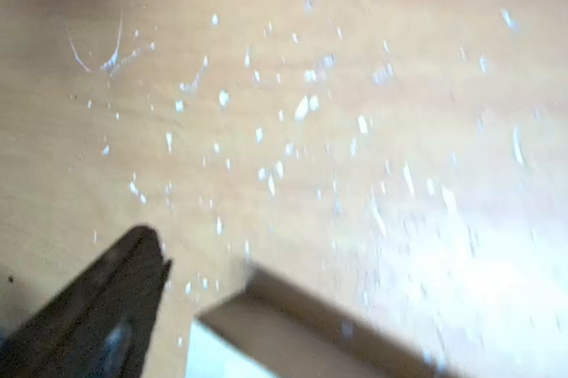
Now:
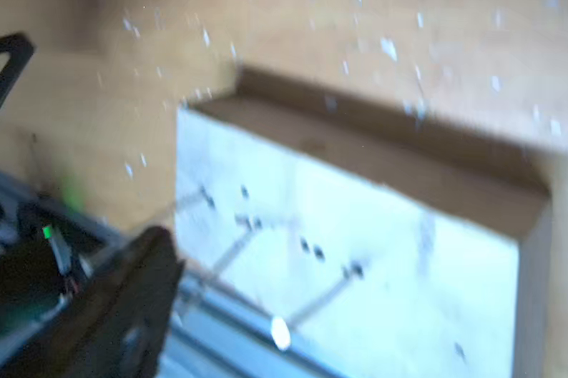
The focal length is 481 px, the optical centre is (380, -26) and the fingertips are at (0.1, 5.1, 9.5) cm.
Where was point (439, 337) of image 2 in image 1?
out of view
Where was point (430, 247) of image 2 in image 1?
out of view
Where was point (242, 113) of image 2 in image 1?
[258, 335]
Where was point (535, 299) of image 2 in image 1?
out of view
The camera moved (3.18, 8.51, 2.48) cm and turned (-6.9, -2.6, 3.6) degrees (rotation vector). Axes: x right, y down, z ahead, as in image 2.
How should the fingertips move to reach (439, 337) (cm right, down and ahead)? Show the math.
In image 1: out of view, so can't triangulate
Depth ≈ 18.0 cm
Right of the camera ≈ 2.2 cm
Down from the camera ≈ 12.7 cm
From the fingertips = (right, down, depth) - fingertips = (2.2, 12.7, 18.0) - (0.1, 5.1, 9.5) = (2.1, 7.6, 8.5) cm
Between the fingers? no
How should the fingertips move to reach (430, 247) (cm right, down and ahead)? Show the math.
In image 1: out of view, so can't triangulate
Depth ≈ 18.1 cm
Right of the camera ≈ 1.9 cm
Down from the camera ≈ 9.6 cm
From the fingertips = (right, down, depth) - fingertips = (1.9, 9.6, 18.1) - (0.1, 5.1, 9.5) = (1.8, 4.5, 8.6) cm
Between the fingers? no
